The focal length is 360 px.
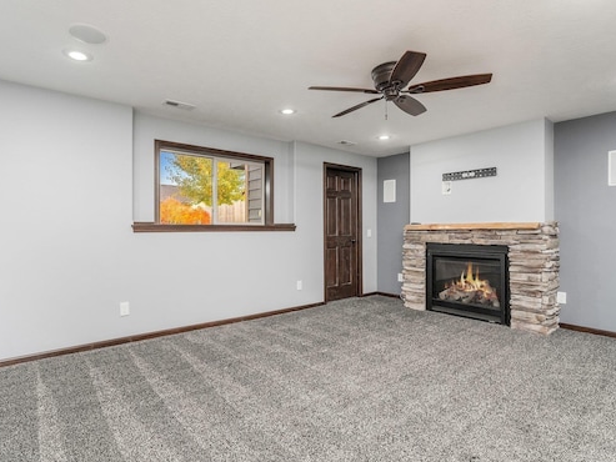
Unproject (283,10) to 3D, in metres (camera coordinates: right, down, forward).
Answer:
(-0.15, -1.27, 2.06)

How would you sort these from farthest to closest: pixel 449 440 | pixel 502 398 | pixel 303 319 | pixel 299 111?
1. pixel 303 319
2. pixel 299 111
3. pixel 502 398
4. pixel 449 440

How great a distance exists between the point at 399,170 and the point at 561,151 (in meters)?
2.22

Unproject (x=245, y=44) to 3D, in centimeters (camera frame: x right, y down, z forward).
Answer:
(-43, -127, 242)

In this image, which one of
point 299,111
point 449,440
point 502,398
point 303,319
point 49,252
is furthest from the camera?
point 303,319

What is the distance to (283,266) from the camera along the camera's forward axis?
5.01 metres

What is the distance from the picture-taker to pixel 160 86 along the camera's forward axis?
310 centimetres

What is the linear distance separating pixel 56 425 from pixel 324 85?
3105 mm

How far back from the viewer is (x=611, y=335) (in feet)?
13.5

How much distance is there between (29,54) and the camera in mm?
2423

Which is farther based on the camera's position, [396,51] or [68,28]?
[396,51]

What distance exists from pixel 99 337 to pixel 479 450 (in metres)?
3.23

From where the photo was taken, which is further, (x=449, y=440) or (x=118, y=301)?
(x=118, y=301)

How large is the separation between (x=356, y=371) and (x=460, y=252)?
2634 millimetres

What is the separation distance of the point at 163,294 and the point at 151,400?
1.64 meters

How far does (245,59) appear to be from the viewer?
264 centimetres

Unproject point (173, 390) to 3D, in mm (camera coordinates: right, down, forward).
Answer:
(-962, 1125, 2512)

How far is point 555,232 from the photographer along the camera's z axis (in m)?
4.43

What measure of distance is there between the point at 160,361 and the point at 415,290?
3577 millimetres

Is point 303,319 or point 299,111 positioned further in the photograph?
point 303,319

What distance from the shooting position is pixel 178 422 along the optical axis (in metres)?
2.09

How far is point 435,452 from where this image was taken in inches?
75.5

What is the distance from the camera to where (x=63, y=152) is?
3.15 meters
